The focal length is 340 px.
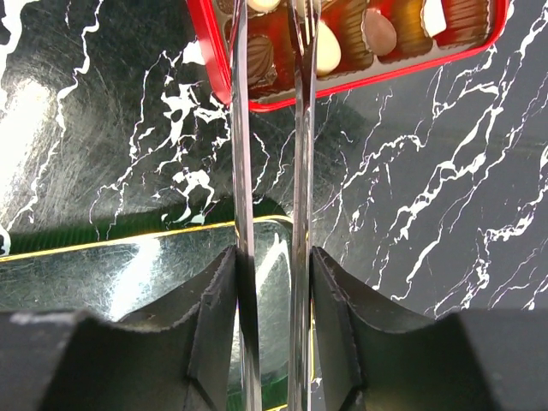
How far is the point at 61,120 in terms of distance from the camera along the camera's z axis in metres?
0.203

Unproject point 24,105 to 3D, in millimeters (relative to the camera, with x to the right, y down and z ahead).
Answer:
(-149, -61, 195)

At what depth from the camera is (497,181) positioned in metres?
0.327

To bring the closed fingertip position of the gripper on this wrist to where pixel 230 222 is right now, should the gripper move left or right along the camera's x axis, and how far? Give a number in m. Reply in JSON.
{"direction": "left", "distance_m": 0.034}

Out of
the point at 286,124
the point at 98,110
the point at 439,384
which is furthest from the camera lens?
the point at 286,124

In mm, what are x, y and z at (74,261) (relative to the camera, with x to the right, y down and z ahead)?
(-138, 36, 225)

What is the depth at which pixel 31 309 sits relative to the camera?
22.6 centimetres

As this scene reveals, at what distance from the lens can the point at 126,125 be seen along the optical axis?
0.214m

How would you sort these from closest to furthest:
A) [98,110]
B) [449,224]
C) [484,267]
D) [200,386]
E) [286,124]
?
1. [200,386]
2. [98,110]
3. [286,124]
4. [449,224]
5. [484,267]

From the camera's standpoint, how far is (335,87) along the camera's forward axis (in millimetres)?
195

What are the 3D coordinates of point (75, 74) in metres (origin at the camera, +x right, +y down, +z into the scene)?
(-0.121, -0.080, 0.198)

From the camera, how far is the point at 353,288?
95mm

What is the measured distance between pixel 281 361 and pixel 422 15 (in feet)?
0.960

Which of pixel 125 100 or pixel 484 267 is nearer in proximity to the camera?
pixel 125 100

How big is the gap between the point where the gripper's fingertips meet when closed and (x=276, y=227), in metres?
0.113

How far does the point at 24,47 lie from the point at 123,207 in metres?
0.106

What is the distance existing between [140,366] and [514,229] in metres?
0.409

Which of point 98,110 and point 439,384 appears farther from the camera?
point 98,110

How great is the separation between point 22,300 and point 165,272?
0.093m

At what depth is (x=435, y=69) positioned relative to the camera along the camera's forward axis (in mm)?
270

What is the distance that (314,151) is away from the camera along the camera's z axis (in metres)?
0.259

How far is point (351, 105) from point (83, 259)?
0.222m

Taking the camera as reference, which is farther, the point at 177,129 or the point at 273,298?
the point at 273,298

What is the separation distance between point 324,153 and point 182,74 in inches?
4.61

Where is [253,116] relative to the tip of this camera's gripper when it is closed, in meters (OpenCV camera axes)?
(-0.015, -0.085, 0.089)

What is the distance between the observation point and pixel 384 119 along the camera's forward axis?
269 mm

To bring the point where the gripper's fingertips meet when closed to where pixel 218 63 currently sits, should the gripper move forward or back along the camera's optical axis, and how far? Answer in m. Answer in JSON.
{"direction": "forward", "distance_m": 0.023}
